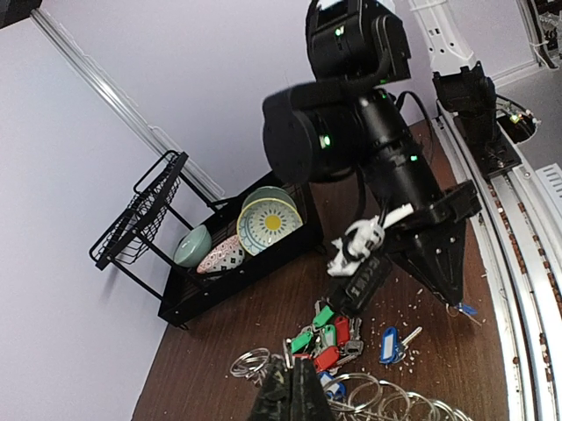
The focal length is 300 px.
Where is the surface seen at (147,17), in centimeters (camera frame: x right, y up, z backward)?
(-35.6, 50.7, -56.4)

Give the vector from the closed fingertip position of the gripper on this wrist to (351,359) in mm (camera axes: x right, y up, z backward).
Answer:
(77, -124, -244)

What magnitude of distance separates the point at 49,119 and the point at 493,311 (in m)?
0.977

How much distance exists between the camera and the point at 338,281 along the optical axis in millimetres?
200

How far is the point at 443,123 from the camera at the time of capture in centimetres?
54.0

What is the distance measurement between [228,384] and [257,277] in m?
0.200

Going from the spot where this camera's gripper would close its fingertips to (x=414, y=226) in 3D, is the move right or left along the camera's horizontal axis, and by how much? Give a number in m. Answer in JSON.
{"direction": "right", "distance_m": 0.094}

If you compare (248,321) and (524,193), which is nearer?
(524,193)

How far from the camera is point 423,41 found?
1.623 ft

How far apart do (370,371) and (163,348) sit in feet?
1.685

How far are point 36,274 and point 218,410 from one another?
470 millimetres

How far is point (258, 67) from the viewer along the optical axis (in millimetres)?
639

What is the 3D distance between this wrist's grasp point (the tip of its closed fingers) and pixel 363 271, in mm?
115

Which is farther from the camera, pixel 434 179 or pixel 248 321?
pixel 248 321

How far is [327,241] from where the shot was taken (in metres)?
0.525

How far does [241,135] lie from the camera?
0.790 meters

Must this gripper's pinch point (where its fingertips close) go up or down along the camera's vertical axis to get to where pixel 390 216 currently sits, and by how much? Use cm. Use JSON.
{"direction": "up", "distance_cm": 5.4}

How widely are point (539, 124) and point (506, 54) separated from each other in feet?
0.791

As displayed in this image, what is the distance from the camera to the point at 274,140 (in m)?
0.209

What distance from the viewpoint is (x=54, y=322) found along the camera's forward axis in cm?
46.3

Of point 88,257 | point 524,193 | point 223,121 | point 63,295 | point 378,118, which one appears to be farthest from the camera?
point 223,121

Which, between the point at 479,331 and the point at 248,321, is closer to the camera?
the point at 479,331

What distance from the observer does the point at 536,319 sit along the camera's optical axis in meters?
0.222

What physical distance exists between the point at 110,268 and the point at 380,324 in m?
0.610

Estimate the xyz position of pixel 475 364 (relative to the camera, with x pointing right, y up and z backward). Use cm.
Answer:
(19.3, -15.1, -23.9)

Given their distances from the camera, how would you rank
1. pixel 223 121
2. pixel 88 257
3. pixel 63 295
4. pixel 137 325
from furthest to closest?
pixel 223 121, pixel 137 325, pixel 88 257, pixel 63 295

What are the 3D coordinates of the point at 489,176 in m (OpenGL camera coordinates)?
(0.301, 0.064, -0.373)
